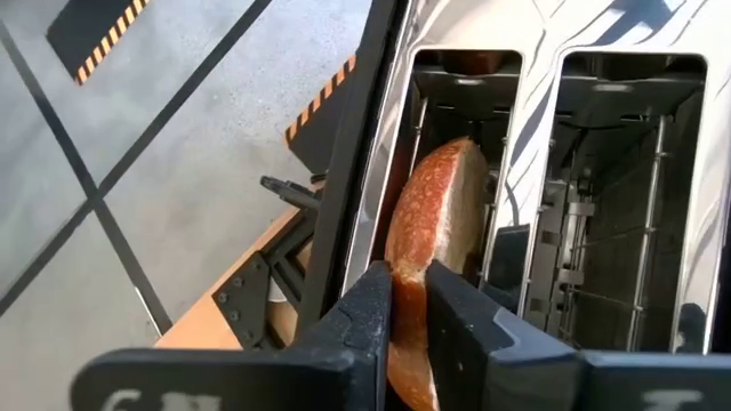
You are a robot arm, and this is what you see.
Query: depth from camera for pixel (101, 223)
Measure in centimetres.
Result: 166.6cm.
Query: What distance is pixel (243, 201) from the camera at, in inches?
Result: Pixel (243, 201) sits about 55.6in away.
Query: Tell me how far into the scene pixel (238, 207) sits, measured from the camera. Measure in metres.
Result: Its depth is about 1.417m.
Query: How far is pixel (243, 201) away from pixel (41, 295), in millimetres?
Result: I'd say 1208mm.
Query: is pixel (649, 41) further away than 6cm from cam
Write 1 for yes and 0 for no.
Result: 1
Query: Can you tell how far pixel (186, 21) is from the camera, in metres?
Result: It's 1.661m away.
